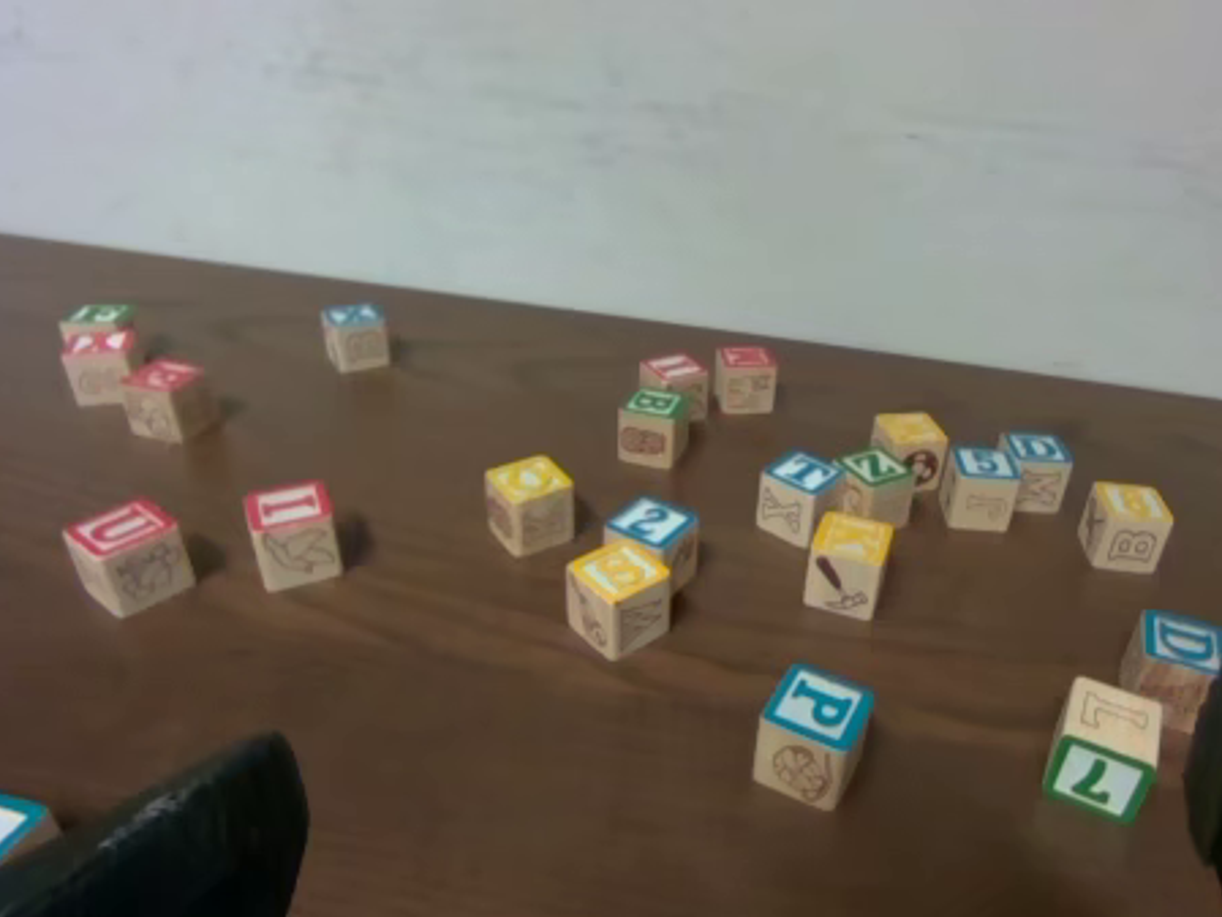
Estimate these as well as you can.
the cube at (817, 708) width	0.03 meters
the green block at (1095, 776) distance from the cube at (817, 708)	0.09 meters
